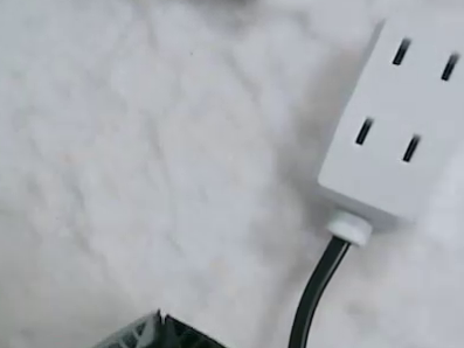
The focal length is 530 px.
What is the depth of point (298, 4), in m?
0.147
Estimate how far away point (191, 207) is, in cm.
15.0
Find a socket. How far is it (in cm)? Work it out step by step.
Position in the image: (397, 116)
Edges: (367, 218), (445, 29)
Apparent size = sqrt((445 - 367)^2 + (218 - 29)^2) = 204 px
Physical size: about 4.6 cm
Distance from the camera = focal length * physical size / apparent size = 530 * 4.6 / 204 = 12.0 cm
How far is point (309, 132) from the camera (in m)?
0.143
